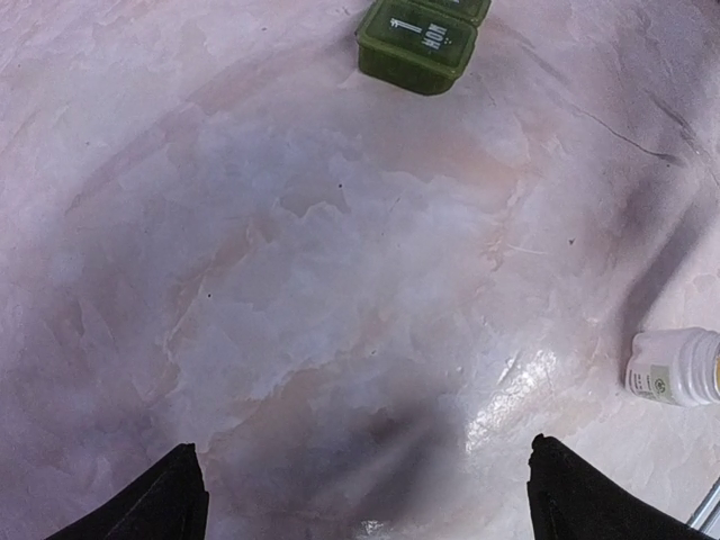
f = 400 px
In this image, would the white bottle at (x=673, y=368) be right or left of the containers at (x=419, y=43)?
right
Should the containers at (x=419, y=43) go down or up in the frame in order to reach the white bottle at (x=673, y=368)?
down
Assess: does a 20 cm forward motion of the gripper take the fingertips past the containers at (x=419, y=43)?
Yep
